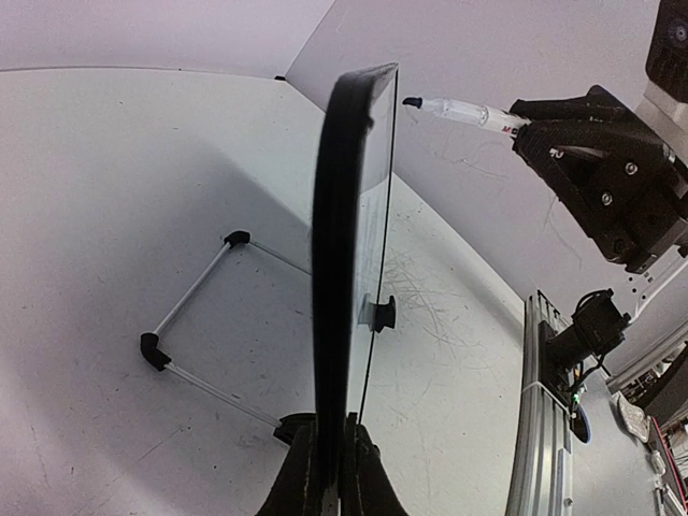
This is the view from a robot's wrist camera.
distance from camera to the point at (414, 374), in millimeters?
337 mm
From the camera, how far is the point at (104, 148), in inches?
11.9 in
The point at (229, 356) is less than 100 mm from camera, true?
no
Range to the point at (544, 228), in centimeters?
64.0 cm
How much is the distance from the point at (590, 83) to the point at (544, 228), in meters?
0.303 m
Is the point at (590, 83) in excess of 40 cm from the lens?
yes
